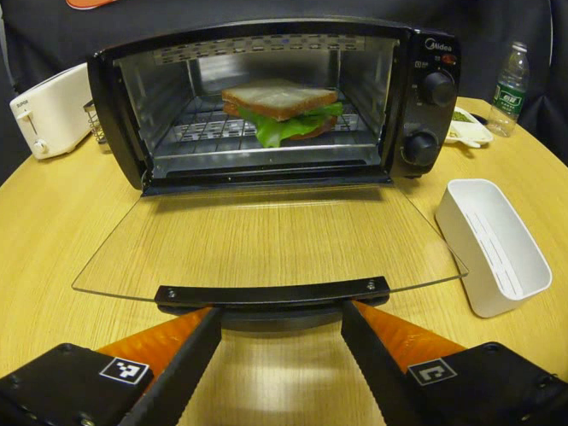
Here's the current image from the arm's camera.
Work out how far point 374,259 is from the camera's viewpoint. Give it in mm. ~225 mm.
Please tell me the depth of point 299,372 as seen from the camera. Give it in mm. ~160 mm.
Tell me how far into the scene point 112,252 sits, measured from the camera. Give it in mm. ~237 mm.
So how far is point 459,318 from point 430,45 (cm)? ~25.6 cm.
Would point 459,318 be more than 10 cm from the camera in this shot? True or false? True.
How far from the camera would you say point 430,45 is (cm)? ~16.2 cm.
